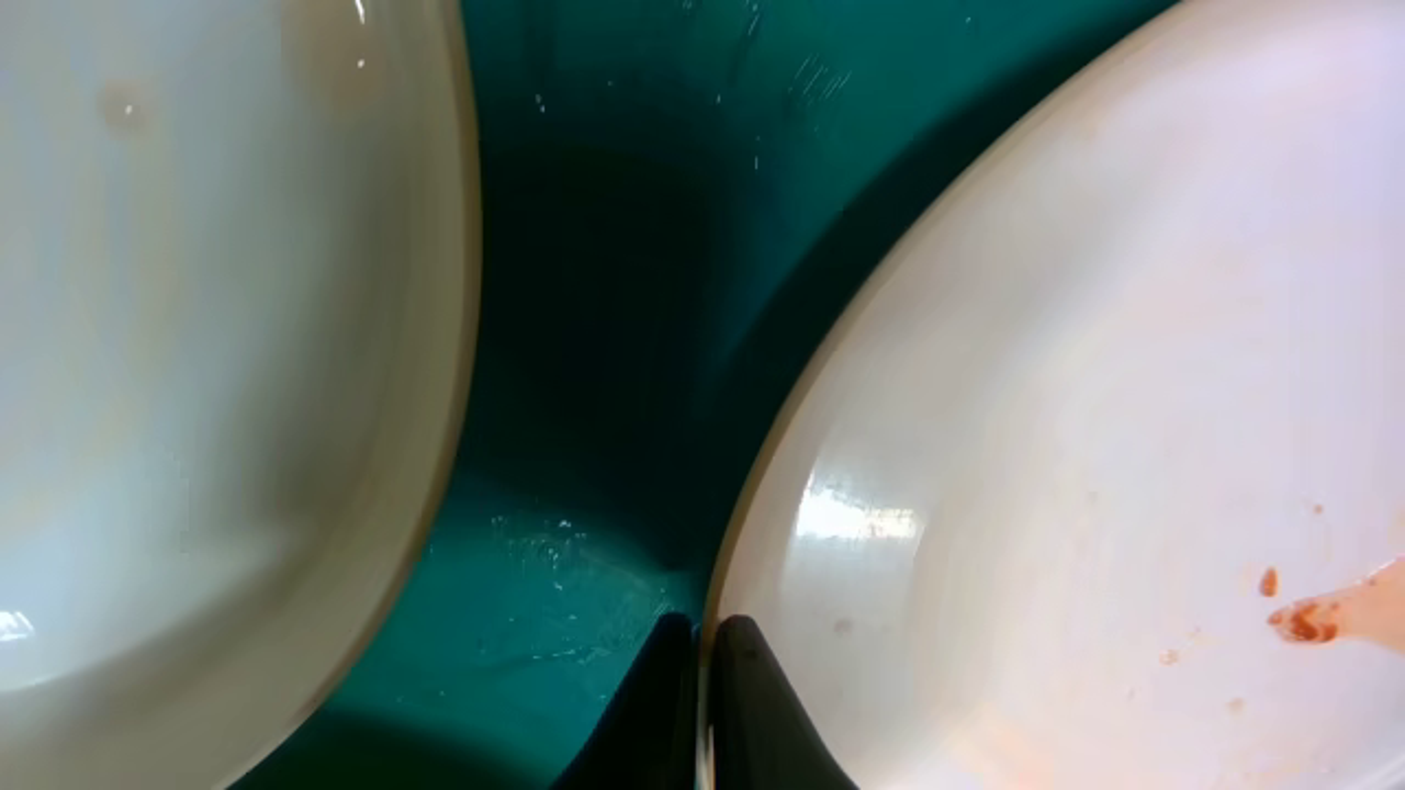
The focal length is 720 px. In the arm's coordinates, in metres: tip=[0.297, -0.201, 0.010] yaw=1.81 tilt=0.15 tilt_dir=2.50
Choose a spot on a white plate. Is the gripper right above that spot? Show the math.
White plate: at (1089, 431)
Where the gripper would land: (690, 592)
Gap right in the image ≈ 0.060 m
Gap up in the image ≈ 0.025 m
Image right, in the arm's axes = (cos(yaw), sin(yaw)) = (cos(1.81), sin(1.81)) = (-0.237, 0.972)
Image up, in the arm's axes = (-sin(yaw), cos(yaw)) = (-0.972, -0.237)
Move = gap right × image right + gap up × image up = 0.060 × (-0.237, 0.972) + 0.025 × (-0.972, -0.237) = (-0.039, 0.052) m
New position = tip + move = (0.297, -0.201) + (-0.039, 0.052) = (0.258, -0.149) m
Length of the move = √((-0.039)² + 0.052²) = 0.065 m
Lined up (within 0.02 m)? 0.065 ≥ 0.02, so no
